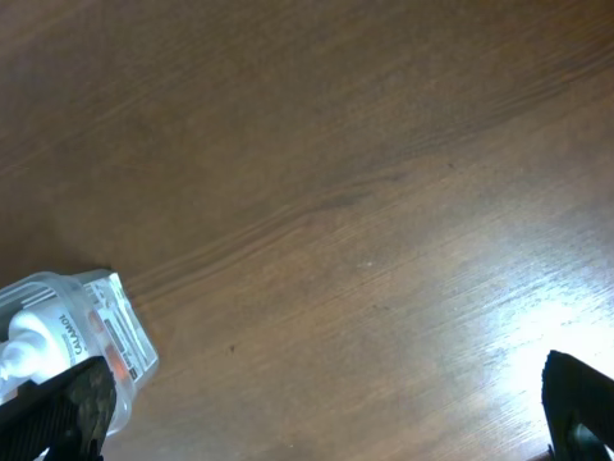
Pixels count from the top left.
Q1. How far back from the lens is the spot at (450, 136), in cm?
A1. Somewhere near 38.2 centimetres.

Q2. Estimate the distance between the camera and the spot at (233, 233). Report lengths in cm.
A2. Maybe 39.4 centimetres.

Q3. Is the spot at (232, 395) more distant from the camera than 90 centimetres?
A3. No

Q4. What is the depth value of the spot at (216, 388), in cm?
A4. Somewhere near 40.7 centimetres.

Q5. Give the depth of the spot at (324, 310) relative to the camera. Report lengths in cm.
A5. 39.8 centimetres from the camera.

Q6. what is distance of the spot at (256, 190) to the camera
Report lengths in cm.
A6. 39.0 centimetres from the camera.

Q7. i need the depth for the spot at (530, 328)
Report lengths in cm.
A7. Maybe 39.4 centimetres.

